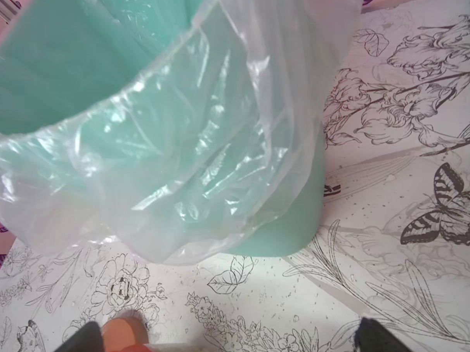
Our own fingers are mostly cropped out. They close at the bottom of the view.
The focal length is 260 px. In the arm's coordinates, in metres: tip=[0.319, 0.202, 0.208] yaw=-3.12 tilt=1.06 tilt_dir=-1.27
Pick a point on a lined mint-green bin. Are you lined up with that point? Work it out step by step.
Lined mint-green bin: at (133, 122)
Spot straight below the gripper: (323, 349)
Error right in the picture ≈ -0.009 m
Error up in the picture ≈ 0.055 m
Picture right, in the arm's axes = (cos(yaw), sin(yaw)) = (cos(-3.12), sin(-3.12)) = (-1.000, -0.022)
Picture up, in the arm's axes = (-sin(yaw), cos(yaw)) = (0.022, -1.000)
Move = error right × picture right + error up × picture up = -0.009 × (-1.000, -0.022) + 0.055 × (0.022, -1.000) = (0.010, -0.055) m
Target = tip + move = (0.319, 0.202) + (0.010, -0.055) = (0.329, 0.147) m
Length of the move = √(0.010² + (-0.055)²) = 0.056 m
Lined up (within 0.02 m)? 0.056 ≥ 0.02, so no
